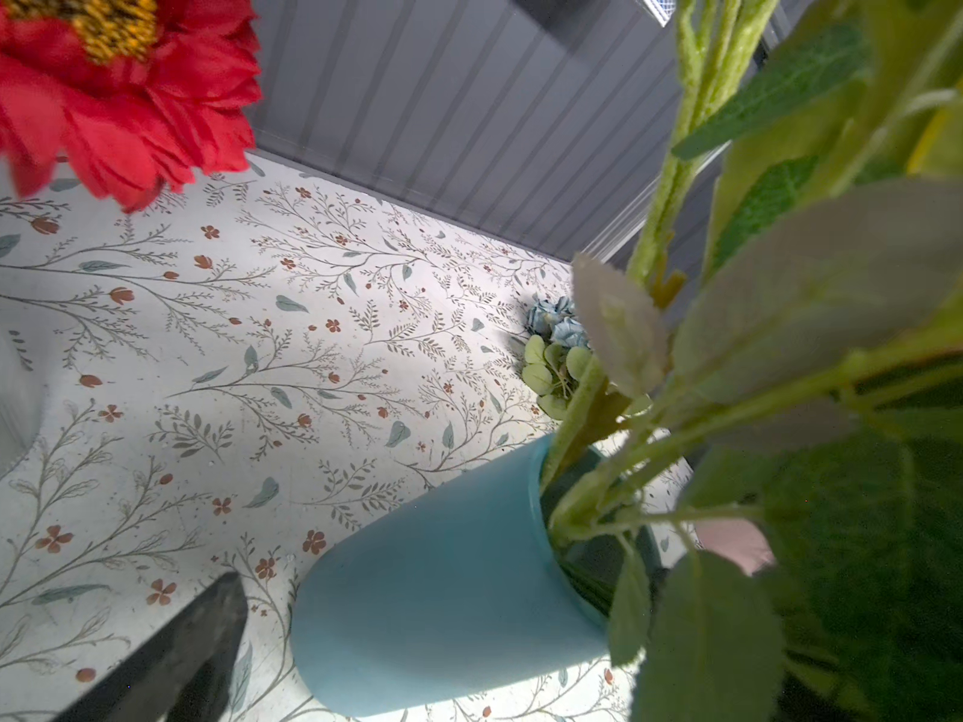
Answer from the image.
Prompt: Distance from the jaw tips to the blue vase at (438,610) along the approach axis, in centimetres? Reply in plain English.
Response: In the gripper's forward direction, the gap from the tips to the blue vase at (438,610) measures 4.0 cm.

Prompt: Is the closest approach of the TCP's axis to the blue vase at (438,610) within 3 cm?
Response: no

